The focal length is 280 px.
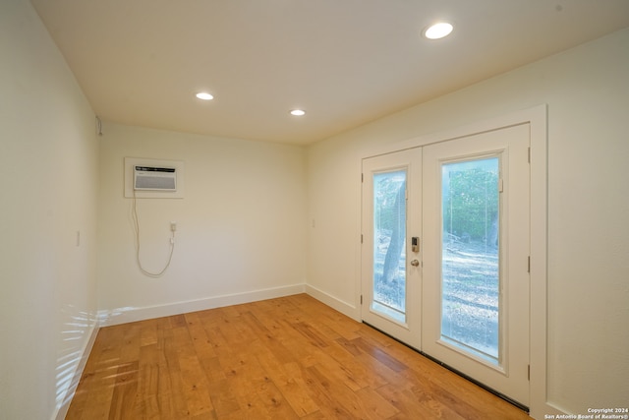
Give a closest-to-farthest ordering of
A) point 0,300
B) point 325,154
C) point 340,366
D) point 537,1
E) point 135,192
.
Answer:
point 0,300 < point 537,1 < point 340,366 < point 135,192 < point 325,154

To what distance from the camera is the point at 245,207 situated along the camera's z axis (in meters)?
4.26

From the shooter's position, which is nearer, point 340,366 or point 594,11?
point 594,11

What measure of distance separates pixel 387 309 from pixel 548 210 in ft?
6.06

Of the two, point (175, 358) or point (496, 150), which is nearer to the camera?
point (496, 150)

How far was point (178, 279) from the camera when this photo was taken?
3789 millimetres

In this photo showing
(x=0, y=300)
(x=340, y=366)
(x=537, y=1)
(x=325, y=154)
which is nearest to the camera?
(x=0, y=300)

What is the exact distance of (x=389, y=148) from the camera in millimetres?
3057

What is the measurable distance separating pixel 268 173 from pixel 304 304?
208 centimetres

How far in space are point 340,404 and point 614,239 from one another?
2.04 meters

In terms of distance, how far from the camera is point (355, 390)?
7.22 ft

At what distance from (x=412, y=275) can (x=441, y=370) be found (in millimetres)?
839

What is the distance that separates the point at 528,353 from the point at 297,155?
3.76 metres

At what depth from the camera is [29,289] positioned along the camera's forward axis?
1374 millimetres

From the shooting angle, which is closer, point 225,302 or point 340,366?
point 340,366

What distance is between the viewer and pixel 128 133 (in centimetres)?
350

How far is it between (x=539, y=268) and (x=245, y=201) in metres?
3.54

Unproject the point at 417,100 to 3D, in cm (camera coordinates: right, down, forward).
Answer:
(98, -104, 266)

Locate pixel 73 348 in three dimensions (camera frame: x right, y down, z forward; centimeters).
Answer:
(-187, 107, 216)

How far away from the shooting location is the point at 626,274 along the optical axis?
1.58m

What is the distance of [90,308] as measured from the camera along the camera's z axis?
290 cm

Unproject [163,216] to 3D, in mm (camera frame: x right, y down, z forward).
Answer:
(-2002, 91, 3699)

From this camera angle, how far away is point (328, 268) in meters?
4.14
